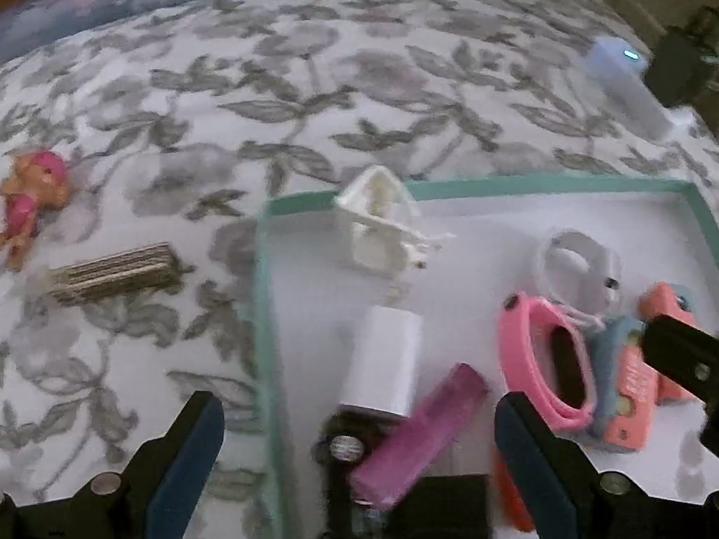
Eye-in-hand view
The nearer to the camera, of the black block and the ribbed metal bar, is the black block.
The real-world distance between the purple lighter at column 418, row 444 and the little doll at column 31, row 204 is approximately 10.6 inches.
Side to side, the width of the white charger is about 1.1 inches.
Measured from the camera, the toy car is 6.0 inches away.
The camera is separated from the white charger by 6.5 inches.
